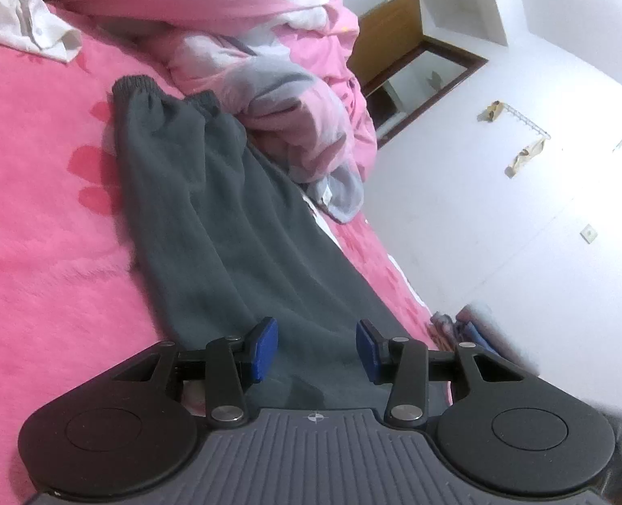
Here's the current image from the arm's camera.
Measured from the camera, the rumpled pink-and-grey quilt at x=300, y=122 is 39.3 cm away.
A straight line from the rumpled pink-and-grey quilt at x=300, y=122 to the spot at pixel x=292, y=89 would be 4.9 cm long.
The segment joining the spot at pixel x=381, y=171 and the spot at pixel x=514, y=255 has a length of 105.3 cm.
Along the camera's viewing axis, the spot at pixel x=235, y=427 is 5.8 cm out.
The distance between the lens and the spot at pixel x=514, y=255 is 131.8 cm.
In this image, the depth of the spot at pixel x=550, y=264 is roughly 118.4 cm.
